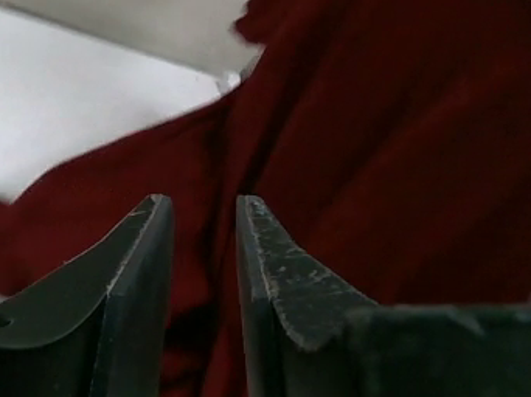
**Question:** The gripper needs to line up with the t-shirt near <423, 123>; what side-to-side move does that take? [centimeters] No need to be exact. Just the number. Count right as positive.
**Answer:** 17

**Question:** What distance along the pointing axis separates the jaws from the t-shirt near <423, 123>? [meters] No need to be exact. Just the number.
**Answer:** 0.24

